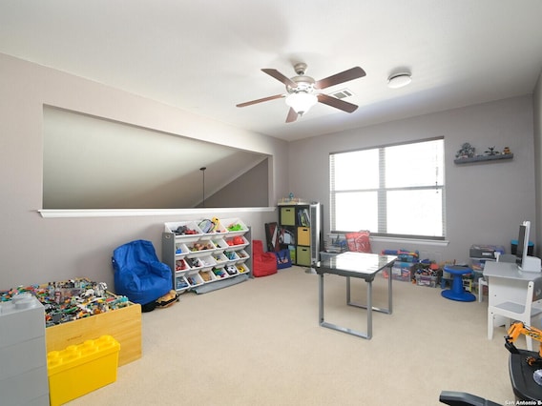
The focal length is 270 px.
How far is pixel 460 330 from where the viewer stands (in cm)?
252

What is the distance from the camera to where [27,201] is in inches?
109

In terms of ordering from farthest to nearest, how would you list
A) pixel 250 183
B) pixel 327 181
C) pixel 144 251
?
1. pixel 250 183
2. pixel 327 181
3. pixel 144 251

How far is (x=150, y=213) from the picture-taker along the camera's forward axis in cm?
381

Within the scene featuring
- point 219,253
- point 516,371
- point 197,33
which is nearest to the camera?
point 516,371

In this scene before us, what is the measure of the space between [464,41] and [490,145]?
6.76 ft

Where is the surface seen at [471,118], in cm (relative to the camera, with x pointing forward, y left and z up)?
(382, -295, 124)

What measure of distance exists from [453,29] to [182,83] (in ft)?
8.92

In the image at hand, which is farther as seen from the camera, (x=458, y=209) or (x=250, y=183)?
(x=250, y=183)

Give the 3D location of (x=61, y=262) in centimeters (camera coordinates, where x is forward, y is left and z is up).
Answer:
(298, 223, -64)

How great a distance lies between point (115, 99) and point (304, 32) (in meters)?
2.37

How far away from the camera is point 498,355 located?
207 centimetres

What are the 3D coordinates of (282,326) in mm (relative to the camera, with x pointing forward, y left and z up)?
(2710, -126, -1246)

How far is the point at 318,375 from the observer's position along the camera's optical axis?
1908 millimetres

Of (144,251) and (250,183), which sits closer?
(144,251)

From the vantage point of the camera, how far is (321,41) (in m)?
2.34

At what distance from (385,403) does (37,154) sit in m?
3.69

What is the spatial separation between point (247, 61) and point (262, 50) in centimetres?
25

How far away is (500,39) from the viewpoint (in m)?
2.27

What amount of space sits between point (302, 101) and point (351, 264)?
1709 mm

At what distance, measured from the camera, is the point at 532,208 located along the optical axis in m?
3.43

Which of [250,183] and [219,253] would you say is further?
[250,183]

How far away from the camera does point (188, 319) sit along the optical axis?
296 cm
